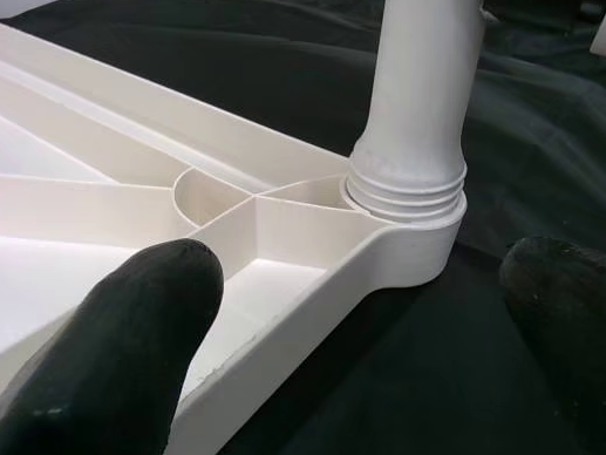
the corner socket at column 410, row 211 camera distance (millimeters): 198
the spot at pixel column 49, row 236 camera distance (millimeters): 220
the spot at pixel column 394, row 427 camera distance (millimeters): 148
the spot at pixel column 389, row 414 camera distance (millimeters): 152
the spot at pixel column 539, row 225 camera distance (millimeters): 246
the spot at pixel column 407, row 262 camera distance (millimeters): 202
